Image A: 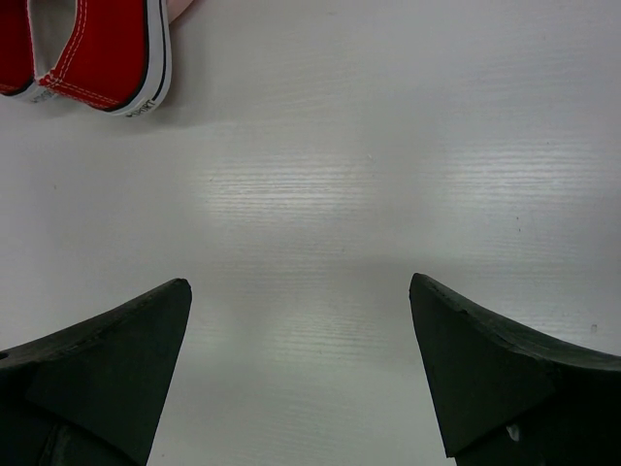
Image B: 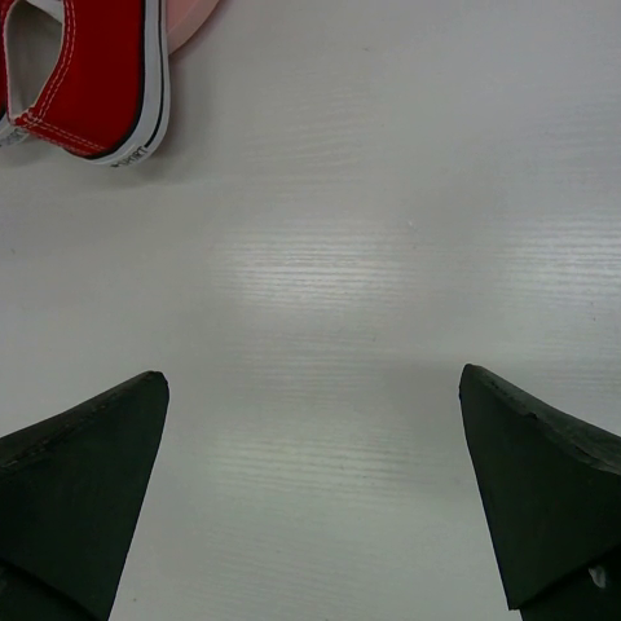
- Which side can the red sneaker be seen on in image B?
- Left
